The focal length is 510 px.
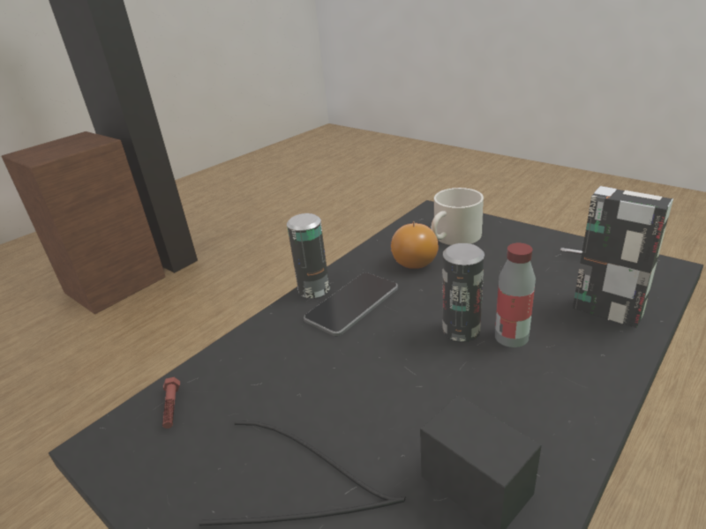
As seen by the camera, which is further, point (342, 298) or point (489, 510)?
point (342, 298)

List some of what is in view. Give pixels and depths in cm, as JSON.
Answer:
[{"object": "bottle", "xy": [515, 297], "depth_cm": 65.1}, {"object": "bolt", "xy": [169, 400], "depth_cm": 64.4}, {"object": "mug", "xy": [458, 219], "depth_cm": 91.5}, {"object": "phone", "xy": [350, 303], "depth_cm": 80.0}]

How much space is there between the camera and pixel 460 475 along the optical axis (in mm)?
478

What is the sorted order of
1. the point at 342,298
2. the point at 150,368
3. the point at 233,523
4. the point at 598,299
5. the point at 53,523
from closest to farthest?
the point at 233,523, the point at 598,299, the point at 342,298, the point at 53,523, the point at 150,368

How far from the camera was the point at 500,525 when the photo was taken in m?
0.46

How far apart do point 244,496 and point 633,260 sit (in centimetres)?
55.7

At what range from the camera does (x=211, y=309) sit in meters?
2.19

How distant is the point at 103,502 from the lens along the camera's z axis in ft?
1.78

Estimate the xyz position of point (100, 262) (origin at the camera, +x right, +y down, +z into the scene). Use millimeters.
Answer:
(-1089, -9, 2185)

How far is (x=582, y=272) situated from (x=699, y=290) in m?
1.66

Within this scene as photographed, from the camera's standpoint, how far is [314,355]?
0.71 metres

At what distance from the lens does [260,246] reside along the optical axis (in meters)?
2.65

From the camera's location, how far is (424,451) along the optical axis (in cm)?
50.8

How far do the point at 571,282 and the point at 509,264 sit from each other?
0.742 feet

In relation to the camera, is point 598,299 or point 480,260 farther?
point 598,299

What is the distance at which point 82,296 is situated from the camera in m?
2.23

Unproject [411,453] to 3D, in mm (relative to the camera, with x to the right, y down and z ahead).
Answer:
(65, 209, 561)

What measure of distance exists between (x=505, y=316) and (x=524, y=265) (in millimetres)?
78
